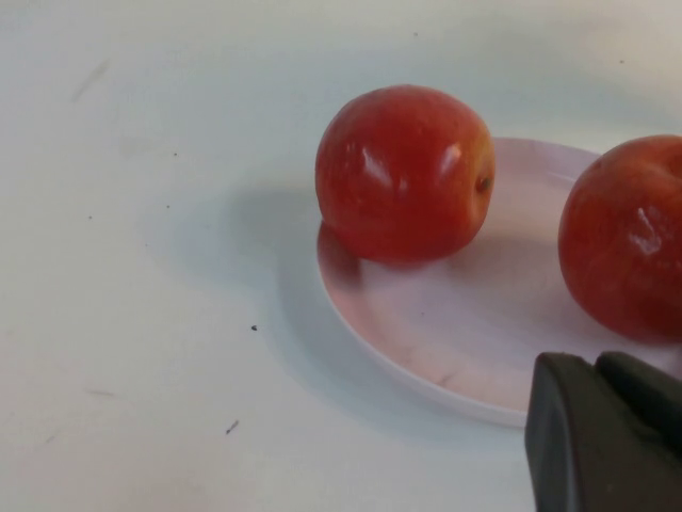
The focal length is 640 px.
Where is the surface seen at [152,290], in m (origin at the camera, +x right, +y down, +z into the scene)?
(-0.085, 0.012, 0.297)

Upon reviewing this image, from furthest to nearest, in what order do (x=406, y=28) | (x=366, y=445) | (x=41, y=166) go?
(x=406, y=28)
(x=41, y=166)
(x=366, y=445)

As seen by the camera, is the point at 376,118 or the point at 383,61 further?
the point at 383,61

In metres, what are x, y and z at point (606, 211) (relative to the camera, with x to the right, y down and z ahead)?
(0.099, -0.019, 0.239)

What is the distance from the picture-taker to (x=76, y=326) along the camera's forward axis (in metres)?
0.281

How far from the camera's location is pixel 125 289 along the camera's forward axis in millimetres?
297

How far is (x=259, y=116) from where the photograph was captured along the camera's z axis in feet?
1.359

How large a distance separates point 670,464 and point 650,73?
17.35 inches

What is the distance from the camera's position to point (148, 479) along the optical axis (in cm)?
22.7

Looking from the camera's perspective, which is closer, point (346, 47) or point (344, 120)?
point (344, 120)

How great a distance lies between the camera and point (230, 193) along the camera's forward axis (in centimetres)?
35.2

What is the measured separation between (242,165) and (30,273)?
12.8 cm

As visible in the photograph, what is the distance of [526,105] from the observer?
0.422 m

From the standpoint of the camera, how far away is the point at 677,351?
0.262 meters

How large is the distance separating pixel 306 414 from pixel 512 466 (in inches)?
3.02

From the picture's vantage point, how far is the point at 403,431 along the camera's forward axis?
240 millimetres

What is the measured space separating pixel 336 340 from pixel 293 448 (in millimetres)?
54

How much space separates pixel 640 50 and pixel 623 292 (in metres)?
0.314

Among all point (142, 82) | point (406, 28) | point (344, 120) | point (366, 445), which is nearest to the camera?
point (366, 445)

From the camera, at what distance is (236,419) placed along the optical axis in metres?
0.245

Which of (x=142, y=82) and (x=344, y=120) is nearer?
(x=344, y=120)

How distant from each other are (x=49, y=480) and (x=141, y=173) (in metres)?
0.190

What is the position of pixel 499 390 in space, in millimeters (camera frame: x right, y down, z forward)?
(63, 49, 251)
